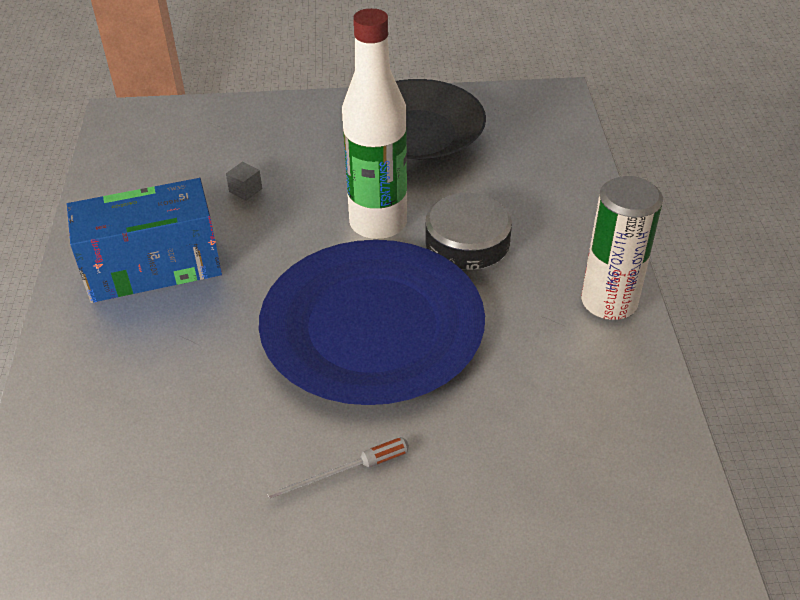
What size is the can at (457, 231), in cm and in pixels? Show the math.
Actual span: about 8.2 cm
Edges: (425, 231), (510, 231)
Span in the image = 510 - 425 = 85 px
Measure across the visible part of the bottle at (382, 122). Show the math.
Actual span: about 5.8 cm
Edges: (343, 124), (405, 122)
Span in the image = sqrt((405 - 343)^2 + (124 - 122)^2) = 62 px
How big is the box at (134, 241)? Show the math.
Actual span: about 12.5 cm
Edges: (74, 254), (211, 226)
Span in the image = sqrt((211 - 74)^2 + (254 - 226)^2) = 140 px
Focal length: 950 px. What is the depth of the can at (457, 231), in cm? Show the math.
Distance from the camera = focal length * actual span / span in the image = 950 * 8.2 / 85 = 91.6 cm
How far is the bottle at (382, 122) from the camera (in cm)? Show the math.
Distance from the camera = focal length * actual span / span in the image = 950 * 5.8 / 62 = 88.9 cm
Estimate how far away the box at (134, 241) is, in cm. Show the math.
Distance from the camera = focal length * actual span / span in the image = 950 * 12.5 / 140 = 84.8 cm
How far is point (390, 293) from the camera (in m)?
0.910
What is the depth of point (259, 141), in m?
1.088
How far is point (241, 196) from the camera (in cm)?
101.5
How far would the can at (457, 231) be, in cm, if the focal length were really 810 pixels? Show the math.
Distance from the camera = focal length * actual span / span in the image = 810 * 8.2 / 85 = 78.1 cm
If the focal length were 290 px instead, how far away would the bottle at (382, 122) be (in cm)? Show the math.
Distance from the camera = focal length * actual span / span in the image = 290 * 5.8 / 62 = 27.1 cm
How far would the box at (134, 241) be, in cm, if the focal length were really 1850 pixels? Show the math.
Distance from the camera = focal length * actual span / span in the image = 1850 * 12.5 / 140 = 165.2 cm
